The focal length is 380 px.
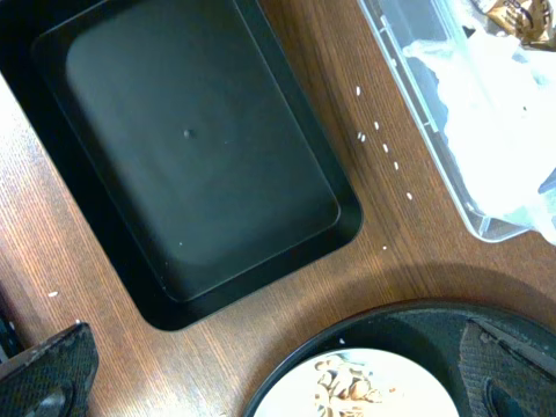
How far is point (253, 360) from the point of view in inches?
13.09

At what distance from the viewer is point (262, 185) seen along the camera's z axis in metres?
0.319

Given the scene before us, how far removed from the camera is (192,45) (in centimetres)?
30.8

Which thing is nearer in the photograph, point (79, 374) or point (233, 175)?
point (79, 374)

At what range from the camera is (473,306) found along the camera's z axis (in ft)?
1.059

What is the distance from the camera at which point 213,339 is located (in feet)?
1.083

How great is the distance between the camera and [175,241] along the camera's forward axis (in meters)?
0.321

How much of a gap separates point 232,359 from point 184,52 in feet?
0.869

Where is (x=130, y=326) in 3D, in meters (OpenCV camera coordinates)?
(-0.129, 0.103, 0.327)

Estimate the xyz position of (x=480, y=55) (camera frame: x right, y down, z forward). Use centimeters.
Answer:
(15.6, -11.8, 28.7)

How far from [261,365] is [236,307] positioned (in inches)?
2.25

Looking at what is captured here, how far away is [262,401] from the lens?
321 mm

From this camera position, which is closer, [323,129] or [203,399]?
[323,129]

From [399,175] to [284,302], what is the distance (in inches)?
5.83

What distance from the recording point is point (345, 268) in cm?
32.7

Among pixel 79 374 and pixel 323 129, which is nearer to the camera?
pixel 79 374

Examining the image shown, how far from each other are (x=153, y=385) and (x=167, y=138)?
0.711ft

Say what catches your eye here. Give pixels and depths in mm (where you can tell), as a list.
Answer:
- black rectangular tray [194, 174]: 316 mm
- gold wrapper [518, 14]
